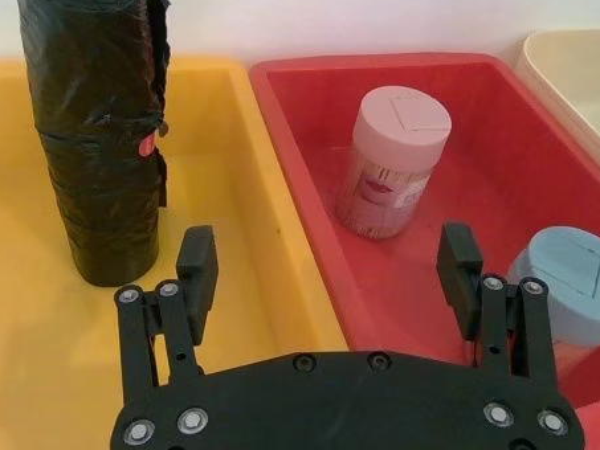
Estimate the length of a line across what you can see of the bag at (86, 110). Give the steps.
True span ≈ 5.0 cm
Edges: (33, 117), (165, 100)
Span in the image = √((165 − 33)² + (117 − 100)²) = 133 px
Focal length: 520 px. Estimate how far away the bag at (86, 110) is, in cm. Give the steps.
Depth = focal length × true span ÷ span in the image = 520 × 5.0 ÷ 133 = 19.5 cm
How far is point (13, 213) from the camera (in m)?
0.290
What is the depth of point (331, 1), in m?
0.316
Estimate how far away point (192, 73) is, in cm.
30.7
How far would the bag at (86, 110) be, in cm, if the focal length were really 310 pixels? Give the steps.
Depth = focal length × true span ÷ span in the image = 310 × 5.0 ÷ 133 = 11.7 cm
